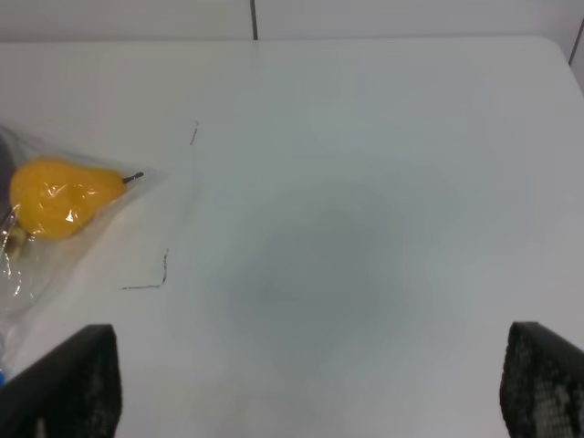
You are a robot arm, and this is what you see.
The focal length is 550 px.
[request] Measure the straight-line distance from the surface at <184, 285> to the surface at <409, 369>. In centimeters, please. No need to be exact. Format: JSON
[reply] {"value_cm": 19}
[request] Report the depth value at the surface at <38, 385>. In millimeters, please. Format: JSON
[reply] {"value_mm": 97}
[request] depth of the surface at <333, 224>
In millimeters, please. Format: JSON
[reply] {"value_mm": 492}
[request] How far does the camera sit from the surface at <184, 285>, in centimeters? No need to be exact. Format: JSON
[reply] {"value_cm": 45}
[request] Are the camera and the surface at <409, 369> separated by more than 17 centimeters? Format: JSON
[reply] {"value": true}
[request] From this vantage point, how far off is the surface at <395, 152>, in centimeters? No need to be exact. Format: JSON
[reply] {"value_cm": 55}
